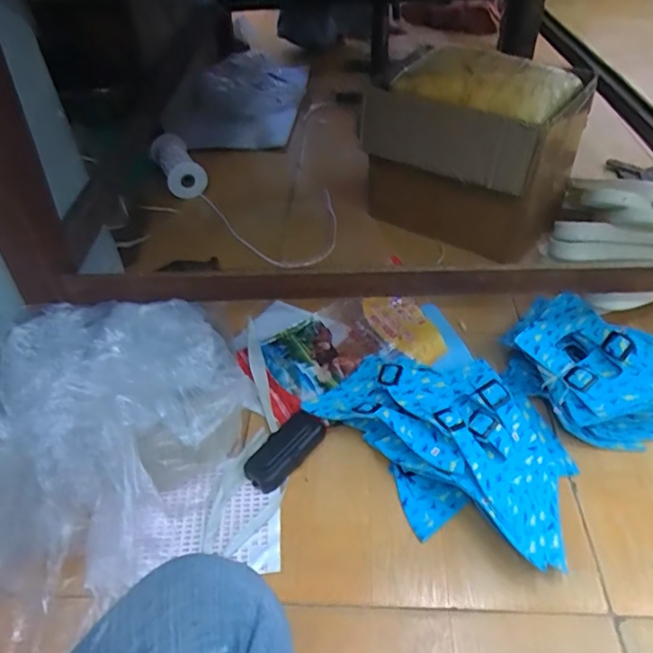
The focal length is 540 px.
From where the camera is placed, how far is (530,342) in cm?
70.8

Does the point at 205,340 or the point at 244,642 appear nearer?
the point at 244,642

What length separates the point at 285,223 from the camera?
1144mm

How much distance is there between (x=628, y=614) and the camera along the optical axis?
1.779 ft

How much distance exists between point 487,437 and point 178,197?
2.770ft

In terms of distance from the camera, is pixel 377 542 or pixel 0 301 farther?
pixel 0 301

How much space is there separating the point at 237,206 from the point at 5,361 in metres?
0.764

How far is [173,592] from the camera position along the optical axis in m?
0.361

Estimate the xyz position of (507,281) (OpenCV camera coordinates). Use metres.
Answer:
(0.221, -0.055, 0.662)

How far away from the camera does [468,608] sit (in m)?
0.558

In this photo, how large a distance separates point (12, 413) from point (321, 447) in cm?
35.2

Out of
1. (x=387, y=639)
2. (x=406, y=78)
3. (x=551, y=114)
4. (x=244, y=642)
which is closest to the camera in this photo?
(x=244, y=642)

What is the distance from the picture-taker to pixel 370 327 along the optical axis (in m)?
0.800

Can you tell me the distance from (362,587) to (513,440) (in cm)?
23.6

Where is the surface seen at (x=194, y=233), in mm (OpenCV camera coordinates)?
(-248, -175, 1022)

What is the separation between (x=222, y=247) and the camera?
1.010 m

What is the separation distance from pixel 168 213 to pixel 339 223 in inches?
13.96

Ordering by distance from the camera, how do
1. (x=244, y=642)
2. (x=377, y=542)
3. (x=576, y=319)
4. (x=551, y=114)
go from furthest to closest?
(x=551, y=114)
(x=576, y=319)
(x=377, y=542)
(x=244, y=642)

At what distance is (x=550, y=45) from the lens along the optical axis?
51.80 inches

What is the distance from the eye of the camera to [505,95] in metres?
0.810

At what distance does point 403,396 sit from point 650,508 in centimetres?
30.8

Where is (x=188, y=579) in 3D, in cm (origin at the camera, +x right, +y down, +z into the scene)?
(-9.4, 17.2, 37.0)

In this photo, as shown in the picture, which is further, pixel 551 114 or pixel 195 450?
pixel 551 114
